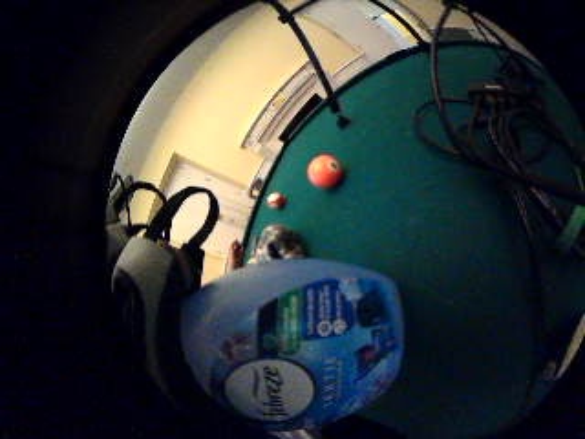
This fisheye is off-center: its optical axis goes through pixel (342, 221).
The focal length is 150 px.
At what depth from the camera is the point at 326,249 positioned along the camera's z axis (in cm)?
22.0

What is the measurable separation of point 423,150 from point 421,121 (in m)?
0.07

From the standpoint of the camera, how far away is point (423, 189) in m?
0.14

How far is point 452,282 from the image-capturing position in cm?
9.5

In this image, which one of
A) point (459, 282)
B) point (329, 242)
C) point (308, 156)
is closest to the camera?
point (459, 282)

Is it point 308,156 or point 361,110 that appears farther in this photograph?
point 308,156

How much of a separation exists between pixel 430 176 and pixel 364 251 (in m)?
0.11

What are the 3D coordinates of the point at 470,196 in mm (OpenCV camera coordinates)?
(118, -23, 103)

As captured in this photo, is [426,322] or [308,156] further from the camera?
[308,156]

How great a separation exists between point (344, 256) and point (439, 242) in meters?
0.12

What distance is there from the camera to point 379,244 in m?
0.16

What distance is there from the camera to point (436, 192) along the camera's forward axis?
13.2 cm

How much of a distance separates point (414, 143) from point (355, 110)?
0.28m

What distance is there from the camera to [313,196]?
314mm

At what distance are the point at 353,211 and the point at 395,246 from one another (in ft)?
0.27

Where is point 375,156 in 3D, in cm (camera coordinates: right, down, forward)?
(5.1, -10.2, 21.7)

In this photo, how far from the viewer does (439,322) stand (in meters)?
0.09

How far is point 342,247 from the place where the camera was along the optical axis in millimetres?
197

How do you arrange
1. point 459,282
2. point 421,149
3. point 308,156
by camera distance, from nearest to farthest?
point 459,282, point 421,149, point 308,156

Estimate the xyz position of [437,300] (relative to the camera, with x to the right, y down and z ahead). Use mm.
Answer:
(80, 67, 98)

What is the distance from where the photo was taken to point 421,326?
0.10 meters

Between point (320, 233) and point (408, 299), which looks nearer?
point (408, 299)

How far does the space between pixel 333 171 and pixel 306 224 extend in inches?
4.77
